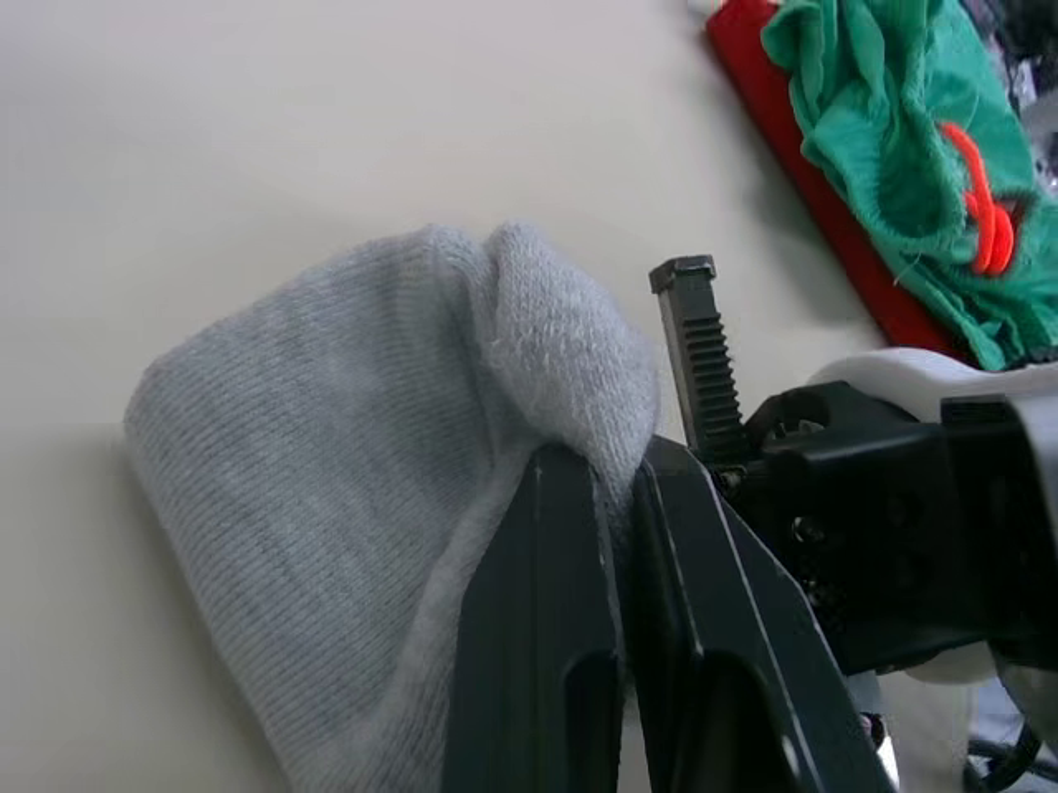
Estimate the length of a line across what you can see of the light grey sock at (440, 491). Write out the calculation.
Physical span ≈ 6.9 cm
Edge pixels: (206, 620), (654, 375)
Span in pixels = √((654 − 206)² + (620 − 375)²) = 511 px
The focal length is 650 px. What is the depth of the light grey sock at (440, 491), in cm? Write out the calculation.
Distance from the camera = focal length × physical span ÷ span in pixels = 650 × 6.9 ÷ 511 = 8.8 cm
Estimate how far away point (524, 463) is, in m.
0.088
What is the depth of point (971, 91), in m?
0.312
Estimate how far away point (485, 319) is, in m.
0.094
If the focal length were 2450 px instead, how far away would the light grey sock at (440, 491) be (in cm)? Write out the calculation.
Distance from the camera = focal length × physical span ÷ span in pixels = 2450 × 6.9 ÷ 511 = 33.1 cm
